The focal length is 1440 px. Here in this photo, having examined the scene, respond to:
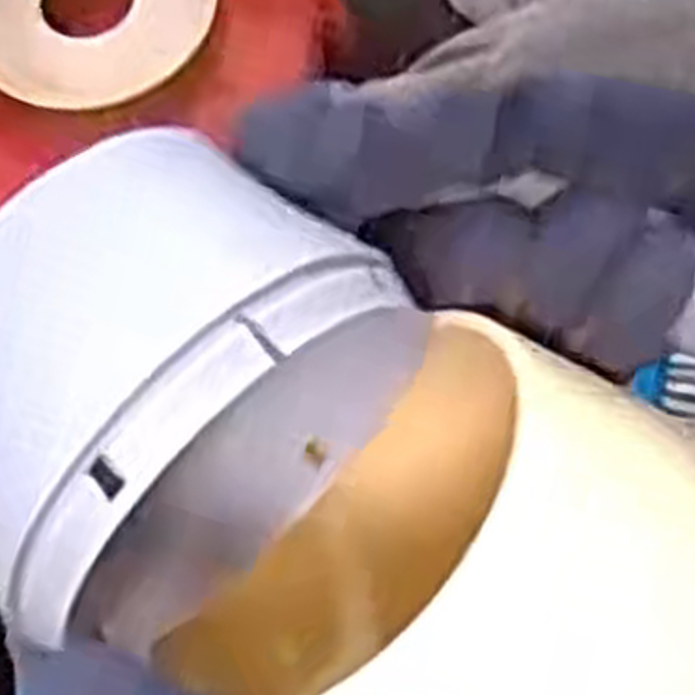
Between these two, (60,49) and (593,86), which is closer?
(593,86)

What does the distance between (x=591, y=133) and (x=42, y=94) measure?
303 mm

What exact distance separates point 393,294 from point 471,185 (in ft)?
0.16

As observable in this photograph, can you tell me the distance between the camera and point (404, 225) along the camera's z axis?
306mm

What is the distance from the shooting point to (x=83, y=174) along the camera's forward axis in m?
0.26

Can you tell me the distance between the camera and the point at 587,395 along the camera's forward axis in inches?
11.34

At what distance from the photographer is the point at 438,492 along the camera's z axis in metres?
0.37

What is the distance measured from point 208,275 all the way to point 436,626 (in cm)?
7.3

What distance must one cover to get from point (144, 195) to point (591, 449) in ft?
0.32

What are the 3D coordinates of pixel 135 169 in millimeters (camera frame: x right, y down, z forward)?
(-39, -33, 263)

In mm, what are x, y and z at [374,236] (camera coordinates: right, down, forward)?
(6, -24, 308)

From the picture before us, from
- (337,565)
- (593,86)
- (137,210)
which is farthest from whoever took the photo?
(337,565)

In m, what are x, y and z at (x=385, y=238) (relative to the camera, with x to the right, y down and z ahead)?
(0.008, -0.023, 0.308)

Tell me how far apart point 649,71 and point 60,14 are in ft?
1.08

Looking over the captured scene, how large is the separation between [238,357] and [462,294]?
92 millimetres

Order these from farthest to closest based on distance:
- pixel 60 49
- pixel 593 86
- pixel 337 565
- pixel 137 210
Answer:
pixel 60 49 > pixel 337 565 > pixel 593 86 > pixel 137 210

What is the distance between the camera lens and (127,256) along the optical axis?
0.831 ft

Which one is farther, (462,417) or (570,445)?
(462,417)

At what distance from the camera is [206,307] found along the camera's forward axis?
0.26 meters

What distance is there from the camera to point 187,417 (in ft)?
0.76

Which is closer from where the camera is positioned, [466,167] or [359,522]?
[466,167]

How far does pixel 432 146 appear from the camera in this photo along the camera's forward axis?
29.4 centimetres

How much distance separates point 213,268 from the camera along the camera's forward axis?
26.0 centimetres
